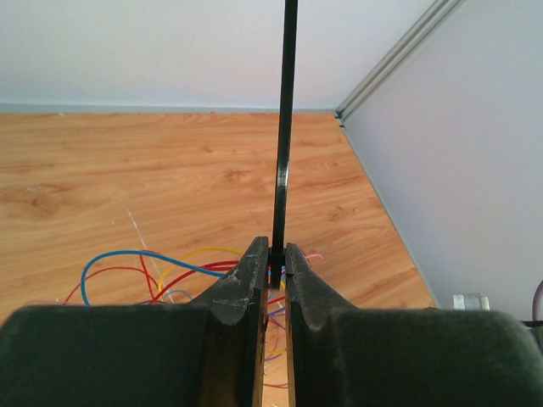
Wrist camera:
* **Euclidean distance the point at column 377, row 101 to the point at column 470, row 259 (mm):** 443
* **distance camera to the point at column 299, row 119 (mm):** 809
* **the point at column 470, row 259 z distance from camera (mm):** 734
